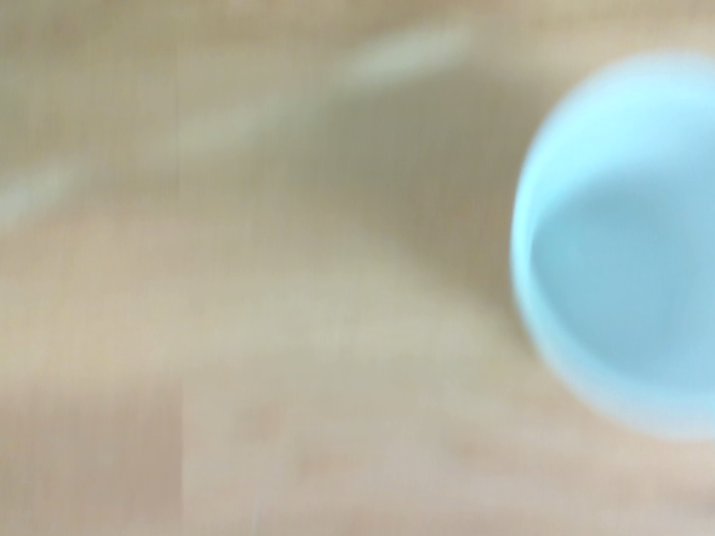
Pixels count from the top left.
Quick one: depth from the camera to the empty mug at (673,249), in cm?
30.1
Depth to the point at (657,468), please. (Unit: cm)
29.9
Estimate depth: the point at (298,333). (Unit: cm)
30.5
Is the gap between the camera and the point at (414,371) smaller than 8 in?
Nope.
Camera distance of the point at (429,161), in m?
0.312
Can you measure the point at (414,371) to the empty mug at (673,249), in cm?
10.1
